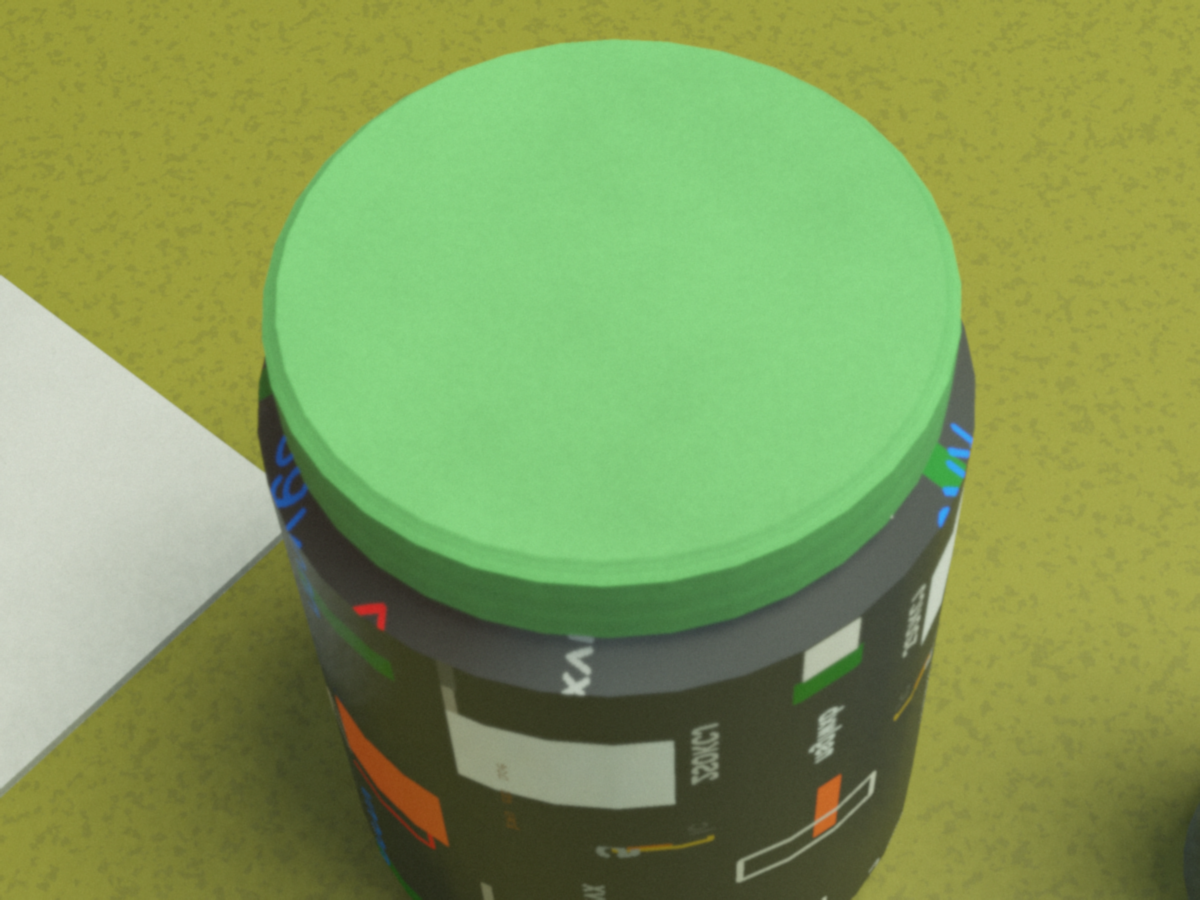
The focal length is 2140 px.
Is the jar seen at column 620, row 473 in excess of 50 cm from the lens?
no
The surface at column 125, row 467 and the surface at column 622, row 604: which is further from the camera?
surface at column 125, row 467
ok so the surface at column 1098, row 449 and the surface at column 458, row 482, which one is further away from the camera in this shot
surface at column 1098, row 449
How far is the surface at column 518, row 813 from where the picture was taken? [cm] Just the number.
27.1
